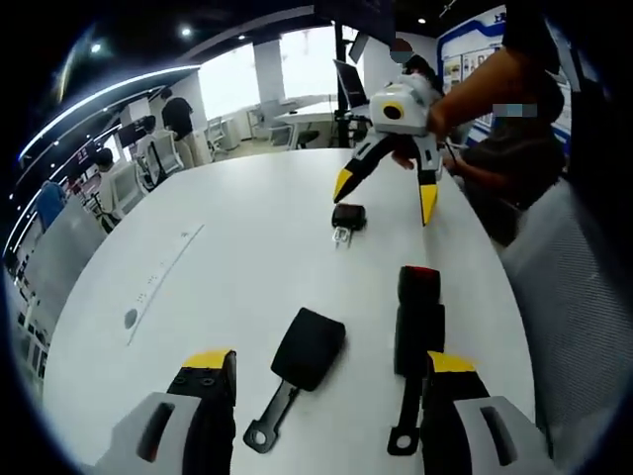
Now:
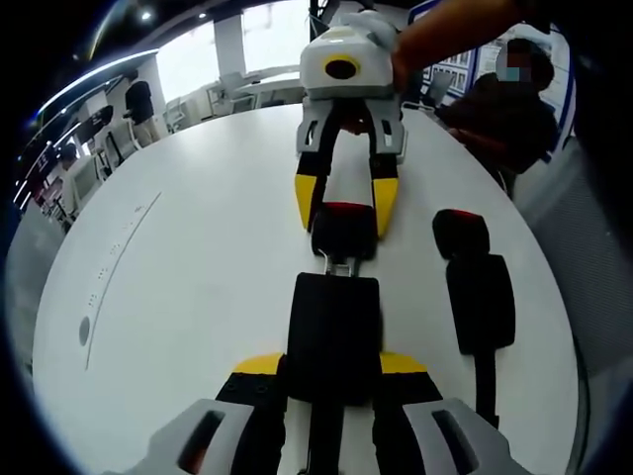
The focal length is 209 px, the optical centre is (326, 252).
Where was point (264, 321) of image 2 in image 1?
[269, 327]
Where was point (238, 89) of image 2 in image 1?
[277, 118]
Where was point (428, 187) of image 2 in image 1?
[411, 242]
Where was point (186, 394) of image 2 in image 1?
hidden
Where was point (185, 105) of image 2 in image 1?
[226, 124]
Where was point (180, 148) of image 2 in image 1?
[223, 179]
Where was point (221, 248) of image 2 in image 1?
[248, 277]
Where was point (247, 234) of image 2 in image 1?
[268, 270]
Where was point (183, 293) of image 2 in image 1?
[219, 303]
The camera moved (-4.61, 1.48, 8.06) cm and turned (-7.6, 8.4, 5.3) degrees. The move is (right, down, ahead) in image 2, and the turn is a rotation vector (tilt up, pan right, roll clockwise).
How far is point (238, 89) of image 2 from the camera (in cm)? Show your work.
Match in image 1: (277, 118)
Lens distortion: too large to triangulate
Depth by eye ≈ 128.4 cm
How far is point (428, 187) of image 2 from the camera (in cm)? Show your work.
Match in image 1: (411, 242)
Lens distortion: too large to triangulate
Depth by eye ≈ 22.8 cm
